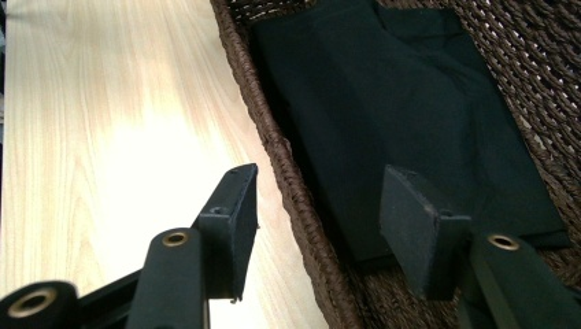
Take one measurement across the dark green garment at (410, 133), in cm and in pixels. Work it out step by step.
Real size ≈ 19.4 cm
Endpoints: (308, 179), (499, 95)
Size in the image = √((499 - 308)² + (179 - 95)²) = 209 px
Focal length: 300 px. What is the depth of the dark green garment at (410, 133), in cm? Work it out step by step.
Depth = focal length × real size / size in the image = 300 × 19.4 / 209 = 27.8 cm
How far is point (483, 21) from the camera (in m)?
0.306
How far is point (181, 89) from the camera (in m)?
0.330
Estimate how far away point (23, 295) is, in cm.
5.4
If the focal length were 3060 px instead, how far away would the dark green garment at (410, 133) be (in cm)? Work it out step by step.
Depth = focal length × real size / size in the image = 3060 × 19.4 / 209 = 284.0 cm
